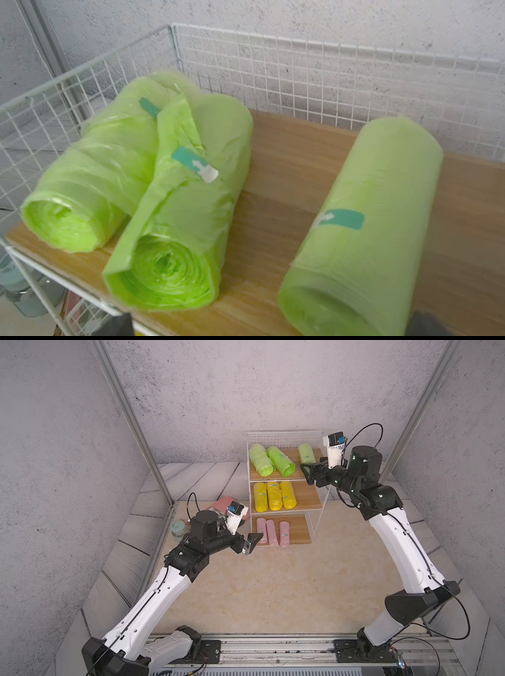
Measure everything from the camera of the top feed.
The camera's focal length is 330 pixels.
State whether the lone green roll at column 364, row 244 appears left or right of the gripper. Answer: right
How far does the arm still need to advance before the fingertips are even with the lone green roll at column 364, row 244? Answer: ~4.7 cm
